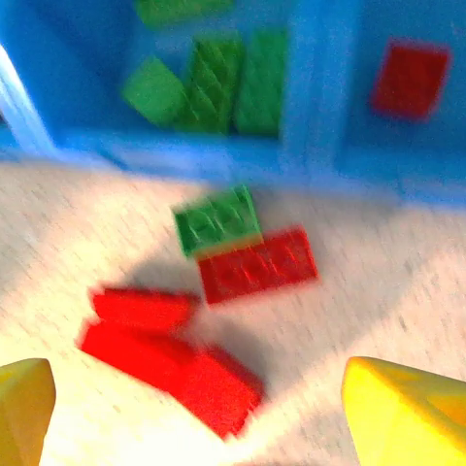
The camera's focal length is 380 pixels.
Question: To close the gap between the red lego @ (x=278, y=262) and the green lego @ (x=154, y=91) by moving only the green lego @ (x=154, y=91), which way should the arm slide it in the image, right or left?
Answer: right

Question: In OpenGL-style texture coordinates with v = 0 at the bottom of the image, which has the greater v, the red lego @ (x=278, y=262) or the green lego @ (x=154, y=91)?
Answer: the green lego

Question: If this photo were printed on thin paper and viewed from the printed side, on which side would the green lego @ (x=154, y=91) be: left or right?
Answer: left

